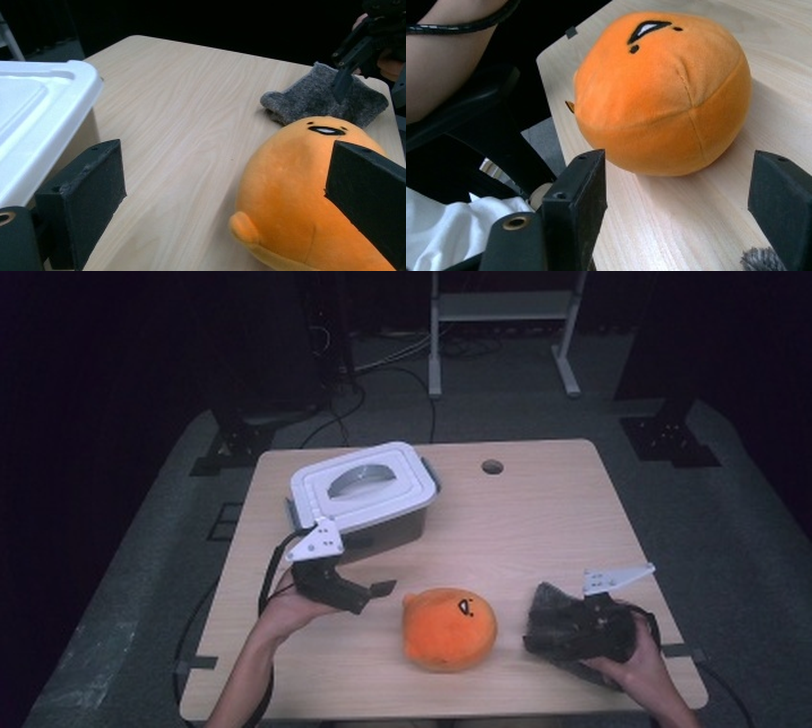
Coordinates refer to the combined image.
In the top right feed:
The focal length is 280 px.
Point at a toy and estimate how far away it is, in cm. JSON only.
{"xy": [662, 91], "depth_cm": 14.4}
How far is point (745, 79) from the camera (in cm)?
16.5
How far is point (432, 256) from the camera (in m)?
0.267
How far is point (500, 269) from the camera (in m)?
0.054
